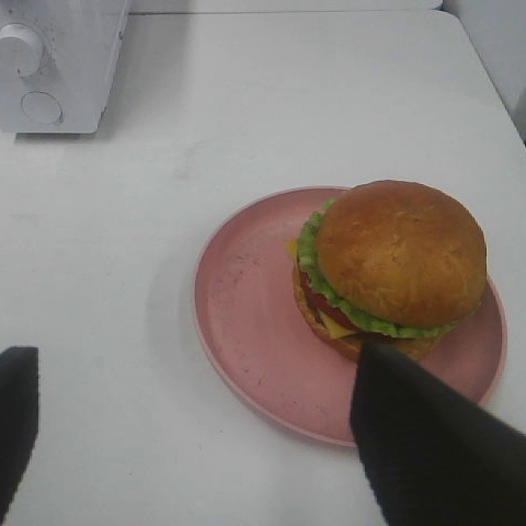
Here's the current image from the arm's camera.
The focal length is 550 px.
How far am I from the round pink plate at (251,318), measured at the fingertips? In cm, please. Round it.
Roughly 28 cm
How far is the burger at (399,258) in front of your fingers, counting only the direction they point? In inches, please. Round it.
Roughly 7 in
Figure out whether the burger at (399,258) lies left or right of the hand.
Right
